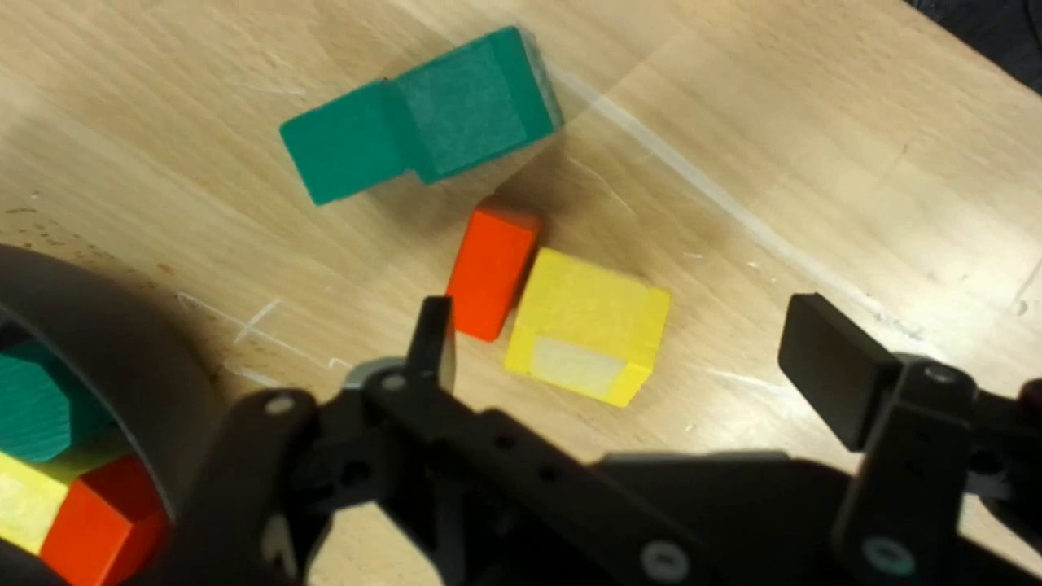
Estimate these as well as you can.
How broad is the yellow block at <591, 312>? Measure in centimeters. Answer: About 3.9 centimeters across.
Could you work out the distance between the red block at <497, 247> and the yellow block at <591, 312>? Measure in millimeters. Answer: My estimate is 32 millimeters.
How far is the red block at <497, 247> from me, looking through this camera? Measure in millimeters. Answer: It's 170 millimeters away.
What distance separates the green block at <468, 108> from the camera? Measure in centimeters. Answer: Estimated at 14.6 centimeters.
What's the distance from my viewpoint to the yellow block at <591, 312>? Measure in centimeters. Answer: It's roughly 16.5 centimeters from the lens.
